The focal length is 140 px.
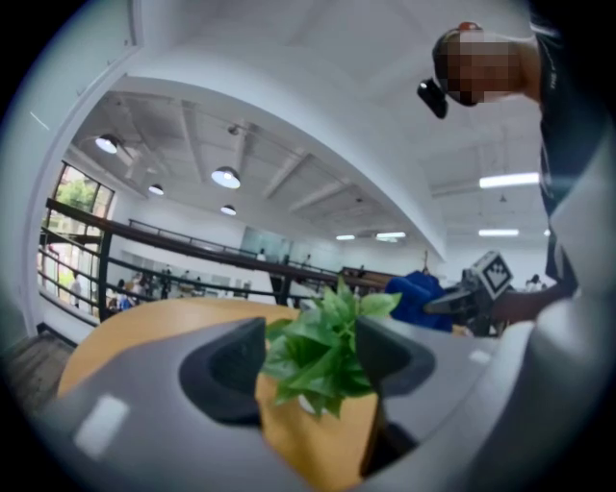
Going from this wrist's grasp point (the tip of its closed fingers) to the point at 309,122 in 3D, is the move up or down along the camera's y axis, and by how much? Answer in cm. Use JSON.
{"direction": "up", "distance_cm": 120.1}

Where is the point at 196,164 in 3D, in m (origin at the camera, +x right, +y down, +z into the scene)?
(-3.665, -2.660, 3.661)

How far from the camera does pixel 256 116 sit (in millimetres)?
953

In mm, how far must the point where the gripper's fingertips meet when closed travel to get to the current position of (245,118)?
1576

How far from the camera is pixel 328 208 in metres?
5.762

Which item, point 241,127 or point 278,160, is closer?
point 241,127

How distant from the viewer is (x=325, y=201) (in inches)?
208.34

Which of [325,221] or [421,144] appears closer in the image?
[421,144]

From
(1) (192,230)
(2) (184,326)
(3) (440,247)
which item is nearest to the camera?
(2) (184,326)

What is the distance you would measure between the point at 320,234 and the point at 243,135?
5654 millimetres

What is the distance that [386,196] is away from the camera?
174.8cm

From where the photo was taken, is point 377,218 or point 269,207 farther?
point 269,207

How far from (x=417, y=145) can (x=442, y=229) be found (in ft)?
9.721

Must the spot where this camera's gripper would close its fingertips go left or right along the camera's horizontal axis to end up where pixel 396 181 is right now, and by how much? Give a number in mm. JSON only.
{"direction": "right", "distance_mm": 1305}

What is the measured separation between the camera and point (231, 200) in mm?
5698

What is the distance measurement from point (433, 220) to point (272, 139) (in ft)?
14.491

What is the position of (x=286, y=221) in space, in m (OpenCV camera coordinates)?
(-1.130, -1.214, 7.022)

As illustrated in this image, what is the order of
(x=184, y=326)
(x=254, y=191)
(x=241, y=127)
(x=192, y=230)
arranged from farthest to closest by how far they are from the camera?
(x=254, y=191)
(x=192, y=230)
(x=241, y=127)
(x=184, y=326)

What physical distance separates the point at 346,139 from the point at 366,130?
0.571 metres

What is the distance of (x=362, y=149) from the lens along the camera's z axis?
148.3cm

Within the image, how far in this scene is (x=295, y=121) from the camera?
40.53 inches

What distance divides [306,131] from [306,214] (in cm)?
589.7

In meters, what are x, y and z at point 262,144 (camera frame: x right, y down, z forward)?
(-1.198, -2.597, 3.163)

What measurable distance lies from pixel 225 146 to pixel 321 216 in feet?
15.367

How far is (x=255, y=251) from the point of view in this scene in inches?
252.15

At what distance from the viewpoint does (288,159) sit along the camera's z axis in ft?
12.065

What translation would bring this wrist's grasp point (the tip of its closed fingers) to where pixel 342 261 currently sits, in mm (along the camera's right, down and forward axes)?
(1757, 801, 7541)
